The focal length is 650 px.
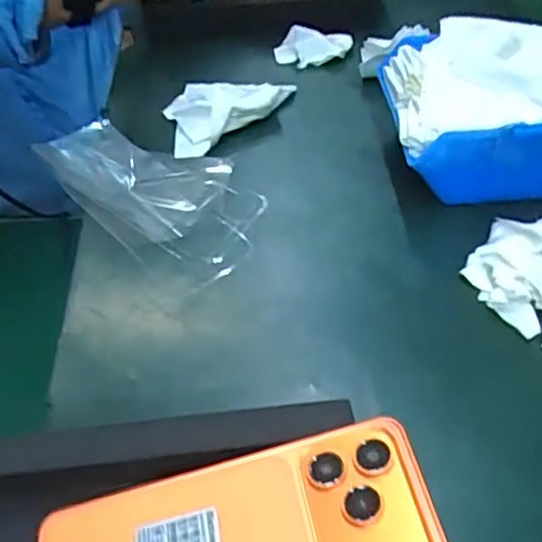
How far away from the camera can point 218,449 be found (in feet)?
0.956

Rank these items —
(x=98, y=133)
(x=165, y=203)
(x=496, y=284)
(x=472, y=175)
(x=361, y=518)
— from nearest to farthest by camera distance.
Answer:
(x=361, y=518) → (x=496, y=284) → (x=472, y=175) → (x=165, y=203) → (x=98, y=133)

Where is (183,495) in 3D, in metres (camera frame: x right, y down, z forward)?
(-0.038, 0.098, 0.281)

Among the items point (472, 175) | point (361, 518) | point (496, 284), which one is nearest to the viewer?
point (361, 518)

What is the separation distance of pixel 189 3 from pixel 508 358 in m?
0.409

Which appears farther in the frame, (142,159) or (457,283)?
(142,159)

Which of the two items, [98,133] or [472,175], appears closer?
[472,175]

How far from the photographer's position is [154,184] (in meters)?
0.468

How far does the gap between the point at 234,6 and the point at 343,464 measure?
428mm

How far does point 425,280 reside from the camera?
15.77 inches

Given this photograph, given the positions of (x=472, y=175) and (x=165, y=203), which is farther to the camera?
(x=165, y=203)

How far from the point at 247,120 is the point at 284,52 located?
0.107 m

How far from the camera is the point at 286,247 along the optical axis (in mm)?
421

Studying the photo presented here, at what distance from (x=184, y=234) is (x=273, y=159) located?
3.73 inches

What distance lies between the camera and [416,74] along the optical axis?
43.0cm

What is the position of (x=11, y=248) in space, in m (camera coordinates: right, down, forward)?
(-0.300, -0.025, 0.755)

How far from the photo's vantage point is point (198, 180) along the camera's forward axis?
17.94 inches

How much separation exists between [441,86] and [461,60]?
2.2 centimetres

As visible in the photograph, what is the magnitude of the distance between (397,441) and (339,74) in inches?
14.37

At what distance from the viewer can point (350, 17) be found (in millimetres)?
579

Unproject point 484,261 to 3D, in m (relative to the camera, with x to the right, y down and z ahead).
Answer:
(0.127, -0.005, 0.383)

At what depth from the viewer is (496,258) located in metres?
0.377

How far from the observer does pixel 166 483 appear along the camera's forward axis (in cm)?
28.6
